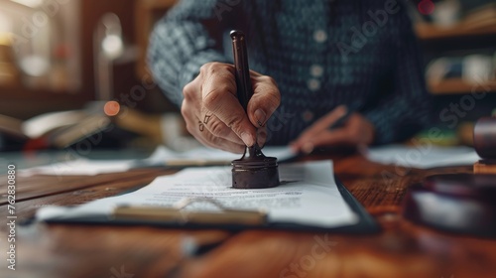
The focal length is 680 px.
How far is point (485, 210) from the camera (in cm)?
41.5
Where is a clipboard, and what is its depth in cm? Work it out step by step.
Pixel: (226, 218)
Edges: (48, 221), (378, 224)
Apparent span = √((378 - 48)² + (224 - 221)²) = 330 px
True span ≈ 21.2 cm
Depth = focal length · true span / apparent span = 680 · 21.2 / 330 = 43.7 cm
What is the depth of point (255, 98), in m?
0.563
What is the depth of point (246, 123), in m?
0.562
